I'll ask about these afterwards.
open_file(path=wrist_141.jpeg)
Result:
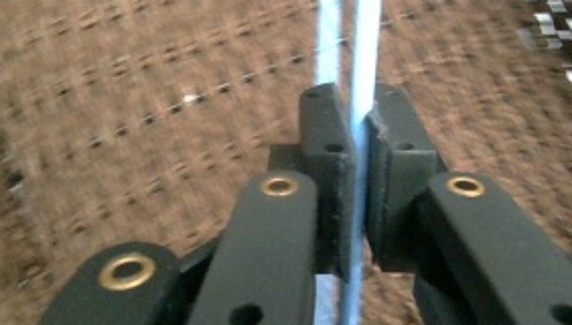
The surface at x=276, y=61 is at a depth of 7.7 in.
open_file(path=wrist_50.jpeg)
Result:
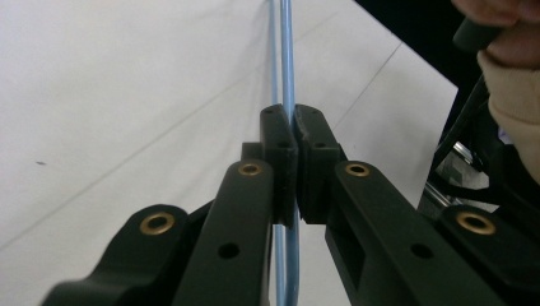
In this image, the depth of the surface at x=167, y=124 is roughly 7.9 in.
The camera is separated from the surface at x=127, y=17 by 9.1 in.
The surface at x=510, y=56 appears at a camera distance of 7.4 in.
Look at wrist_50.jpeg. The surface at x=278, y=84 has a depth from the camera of 10.4 in.
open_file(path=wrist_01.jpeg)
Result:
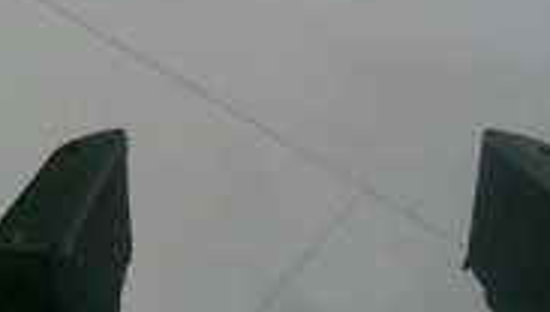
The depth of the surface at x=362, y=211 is 6.9 in.
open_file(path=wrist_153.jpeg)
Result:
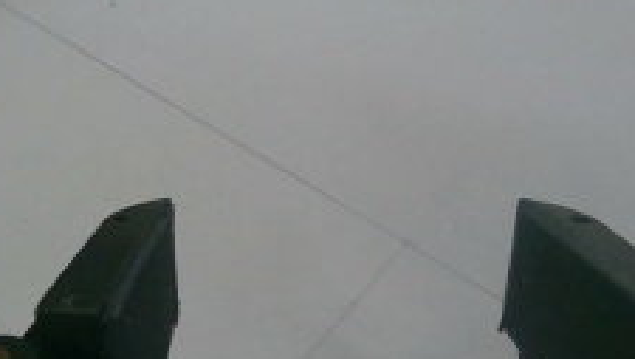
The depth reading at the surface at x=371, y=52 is 9.0 in.
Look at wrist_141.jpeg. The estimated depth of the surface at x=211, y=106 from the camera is 7.4 in.
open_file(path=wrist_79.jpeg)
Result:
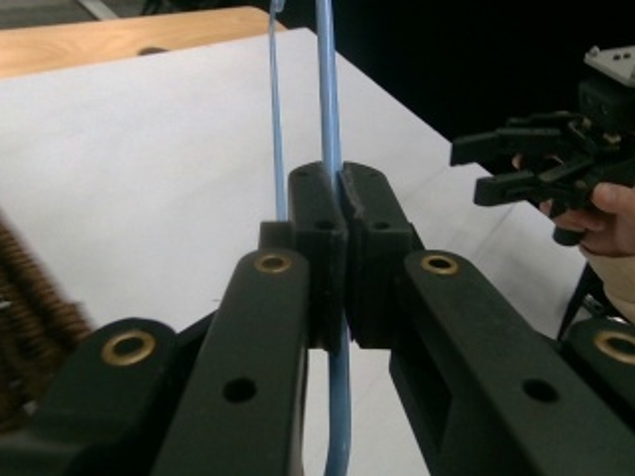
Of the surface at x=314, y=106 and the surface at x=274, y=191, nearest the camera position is the surface at x=274, y=191.
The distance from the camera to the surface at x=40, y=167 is 12.3 in.
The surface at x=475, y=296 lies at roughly 2.8 in from the camera.
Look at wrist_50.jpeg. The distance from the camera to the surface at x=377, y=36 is 15.0 in.
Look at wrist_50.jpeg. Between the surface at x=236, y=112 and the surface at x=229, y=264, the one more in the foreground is the surface at x=229, y=264.
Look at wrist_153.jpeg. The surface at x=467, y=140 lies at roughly 7.7 in from the camera.
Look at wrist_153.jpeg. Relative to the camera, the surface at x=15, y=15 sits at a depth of 10.9 in.
